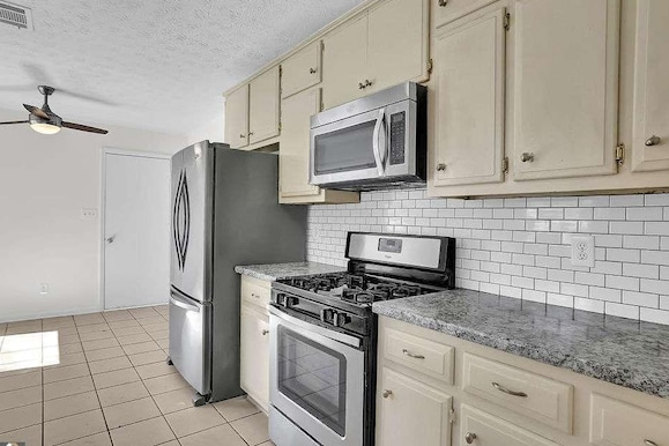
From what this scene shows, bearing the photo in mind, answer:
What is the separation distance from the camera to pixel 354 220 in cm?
268

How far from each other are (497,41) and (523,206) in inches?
28.4

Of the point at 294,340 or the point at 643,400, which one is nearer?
the point at 643,400

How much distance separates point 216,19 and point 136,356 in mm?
2917

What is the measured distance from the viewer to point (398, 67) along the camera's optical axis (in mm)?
1926

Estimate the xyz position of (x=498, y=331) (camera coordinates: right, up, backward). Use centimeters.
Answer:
(52, -35, -125)

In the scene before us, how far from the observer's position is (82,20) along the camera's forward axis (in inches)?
90.6

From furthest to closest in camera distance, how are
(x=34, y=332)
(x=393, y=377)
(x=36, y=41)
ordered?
(x=34, y=332) → (x=36, y=41) → (x=393, y=377)

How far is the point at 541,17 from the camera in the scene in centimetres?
142

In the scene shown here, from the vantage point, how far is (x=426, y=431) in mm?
1417

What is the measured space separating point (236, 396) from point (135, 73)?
8.89ft

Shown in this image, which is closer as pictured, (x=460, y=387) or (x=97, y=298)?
(x=460, y=387)

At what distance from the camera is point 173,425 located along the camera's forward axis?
232 cm

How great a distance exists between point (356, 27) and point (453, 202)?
1125 millimetres

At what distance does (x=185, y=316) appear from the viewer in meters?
2.80

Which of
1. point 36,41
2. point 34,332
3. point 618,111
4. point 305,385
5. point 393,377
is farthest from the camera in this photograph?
point 34,332

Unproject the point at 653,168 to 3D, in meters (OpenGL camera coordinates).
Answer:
(0.95, 0.16, -1.18)

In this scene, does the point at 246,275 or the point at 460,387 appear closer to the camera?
the point at 460,387

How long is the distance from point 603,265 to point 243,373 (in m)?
2.19

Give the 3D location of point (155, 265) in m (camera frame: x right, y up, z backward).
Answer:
(-2.53, -0.59, -5.34)

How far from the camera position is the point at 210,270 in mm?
2562

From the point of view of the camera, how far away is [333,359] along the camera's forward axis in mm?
1766

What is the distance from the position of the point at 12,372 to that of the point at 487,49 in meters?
3.98
